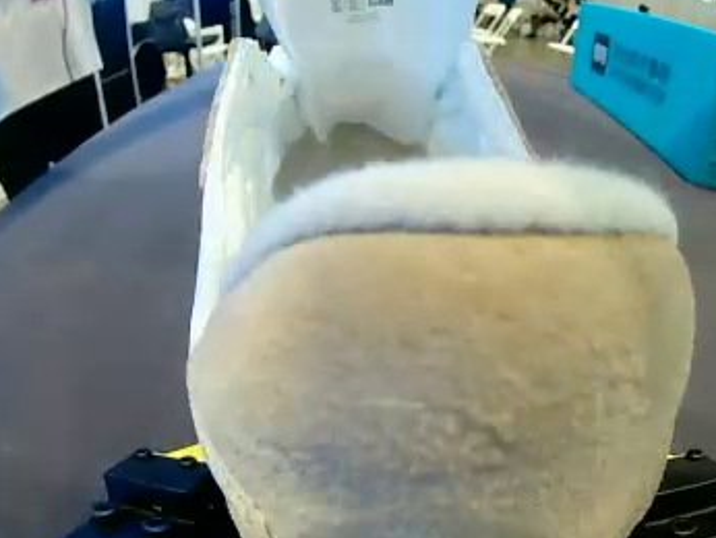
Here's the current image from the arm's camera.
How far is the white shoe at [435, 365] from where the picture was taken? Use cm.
Roughly 4.6 centimeters from the viewpoint.

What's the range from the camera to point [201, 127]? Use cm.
It's 43.1 centimeters away.

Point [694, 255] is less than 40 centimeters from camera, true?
yep

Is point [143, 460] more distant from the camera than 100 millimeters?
nope

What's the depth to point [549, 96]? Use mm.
It's about 505 millimeters away.

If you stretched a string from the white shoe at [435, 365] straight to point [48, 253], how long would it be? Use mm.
Somewhere around 305 millimeters.

